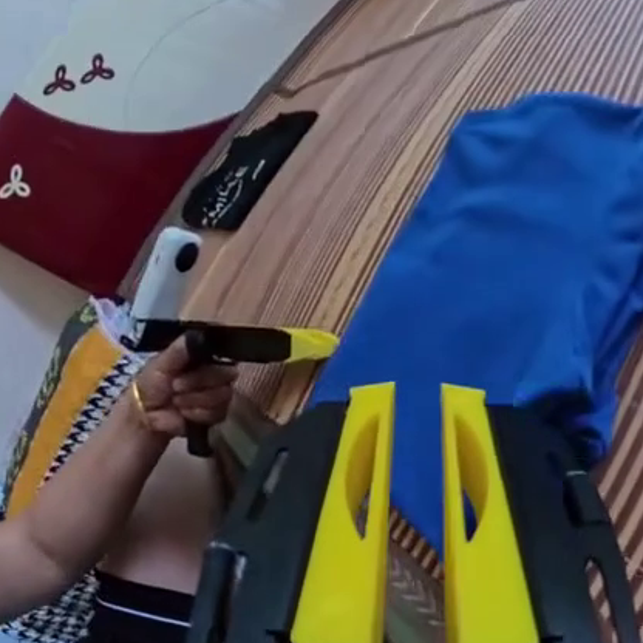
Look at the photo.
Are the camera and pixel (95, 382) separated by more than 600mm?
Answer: Yes.
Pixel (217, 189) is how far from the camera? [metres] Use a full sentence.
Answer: The depth of pixel (217, 189) is 1.298m.
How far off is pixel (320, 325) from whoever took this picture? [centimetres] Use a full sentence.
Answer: Relative to the camera, pixel (320, 325) sits at a depth of 54.5cm.
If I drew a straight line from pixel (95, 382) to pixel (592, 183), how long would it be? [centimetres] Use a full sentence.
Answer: Between pixel (95, 382) and pixel (592, 183), the distance is 103.6cm.
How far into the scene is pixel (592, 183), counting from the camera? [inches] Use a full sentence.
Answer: Pixel (592, 183) lies at roughly 10.8in from the camera.
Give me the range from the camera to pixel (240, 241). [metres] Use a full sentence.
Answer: The estimated depth of pixel (240, 241) from the camera is 0.967m.
